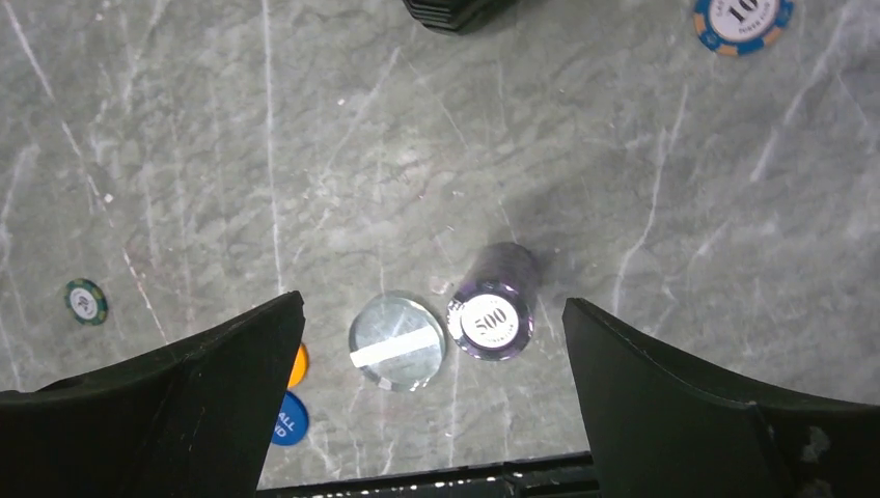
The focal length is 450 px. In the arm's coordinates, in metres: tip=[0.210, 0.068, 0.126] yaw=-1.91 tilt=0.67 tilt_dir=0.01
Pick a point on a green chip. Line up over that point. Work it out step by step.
Green chip: at (83, 295)
Where the gripper would land: (494, 230)
Gap right in the picture ≈ -0.329 m
Gap up in the picture ≈ -0.068 m
Picture right, in the arm's axes = (cos(yaw), sin(yaw)) = (cos(-1.91), sin(-1.91)) = (-0.333, -0.943)
Picture up, in the arm's axes = (-sin(yaw), cos(yaw)) = (0.943, -0.333)
Move = gap right · picture right + gap up · picture up = -0.329 · (-0.333, -0.943) + (-0.068) · (0.943, -0.333) = (0.045, 0.333) m
Target = tip + move = (0.210, 0.068) + (0.045, 0.333) = (0.255, 0.401) m
Distance to move = √(0.045² + 0.333²) = 0.336 m
Lined up already (within 0.02 m)? 0.336 ≥ 0.02, so no
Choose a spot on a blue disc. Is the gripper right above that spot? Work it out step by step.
Blue disc: at (292, 424)
Where the gripper would land: (494, 230)
Gap right in the picture ≈ -0.147 m
Gap up in the picture ≈ -0.154 m
Picture right, in the arm's axes = (cos(yaw), sin(yaw)) = (cos(-1.91), sin(-1.91)) = (-0.333, -0.943)
Picture up, in the arm's axes = (-sin(yaw), cos(yaw)) = (0.943, -0.333)
Move = gap right · picture right + gap up · picture up = -0.147 · (-0.333, -0.943) + (-0.154) · (0.943, -0.333) = (-0.096, 0.190) m
Target = tip + move = (0.210, 0.068) + (-0.096, 0.190) = (0.114, 0.258) m
Distance to move = √((-0.096)² + 0.190²) = 0.213 m
Lined up (within 0.02 m)? 0.213 ≥ 0.02, so no
